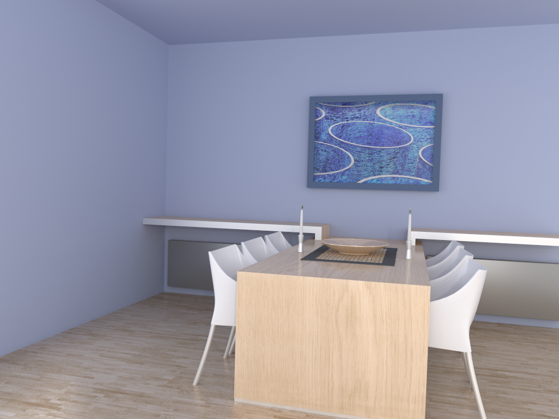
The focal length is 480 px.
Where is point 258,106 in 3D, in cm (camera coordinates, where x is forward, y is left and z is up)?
(500, 22, 107)

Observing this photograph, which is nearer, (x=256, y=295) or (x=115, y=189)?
(x=256, y=295)

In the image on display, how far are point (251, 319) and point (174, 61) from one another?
11.7ft

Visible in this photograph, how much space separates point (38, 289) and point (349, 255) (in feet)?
7.44

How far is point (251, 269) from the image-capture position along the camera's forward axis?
2.69 meters

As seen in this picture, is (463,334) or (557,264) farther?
(557,264)

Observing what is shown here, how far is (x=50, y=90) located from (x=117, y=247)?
1537mm

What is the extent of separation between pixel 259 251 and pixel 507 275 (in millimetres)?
2300

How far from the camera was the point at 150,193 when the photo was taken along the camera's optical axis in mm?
4995

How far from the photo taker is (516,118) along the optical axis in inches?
172

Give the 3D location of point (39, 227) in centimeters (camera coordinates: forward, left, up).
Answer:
(352, 175, -13)

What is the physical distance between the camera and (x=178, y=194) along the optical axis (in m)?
5.27

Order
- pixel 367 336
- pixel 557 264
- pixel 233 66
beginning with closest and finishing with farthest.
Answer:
pixel 367 336 < pixel 557 264 < pixel 233 66

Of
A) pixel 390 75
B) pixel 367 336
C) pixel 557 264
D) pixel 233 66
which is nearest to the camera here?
pixel 367 336

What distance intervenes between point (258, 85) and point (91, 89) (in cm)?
168

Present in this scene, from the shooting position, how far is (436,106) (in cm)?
448

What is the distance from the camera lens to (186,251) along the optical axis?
5.18 metres

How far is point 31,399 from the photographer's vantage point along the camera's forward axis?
8.56 feet

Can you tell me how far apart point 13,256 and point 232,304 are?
164cm

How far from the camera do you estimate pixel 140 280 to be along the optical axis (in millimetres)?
4869

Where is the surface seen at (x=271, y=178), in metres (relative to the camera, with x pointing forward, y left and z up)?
(4.99, 0.08, 0.32)

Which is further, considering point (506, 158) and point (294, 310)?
point (506, 158)

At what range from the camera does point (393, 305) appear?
2.41m
